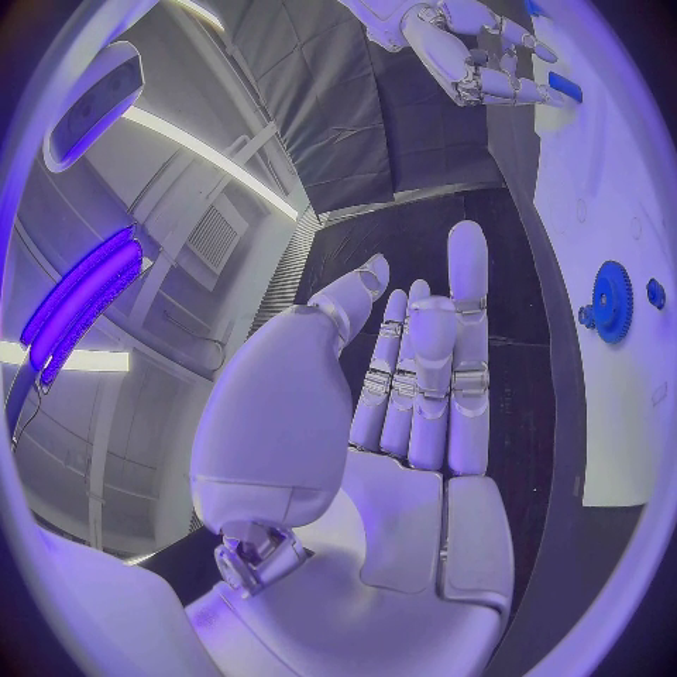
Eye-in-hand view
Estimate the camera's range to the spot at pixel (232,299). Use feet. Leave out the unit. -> 5.4
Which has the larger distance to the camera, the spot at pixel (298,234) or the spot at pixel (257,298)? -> spot at pixel (257,298)
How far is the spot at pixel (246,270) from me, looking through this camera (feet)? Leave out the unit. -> 5.7
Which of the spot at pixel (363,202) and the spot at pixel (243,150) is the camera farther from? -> spot at pixel (243,150)
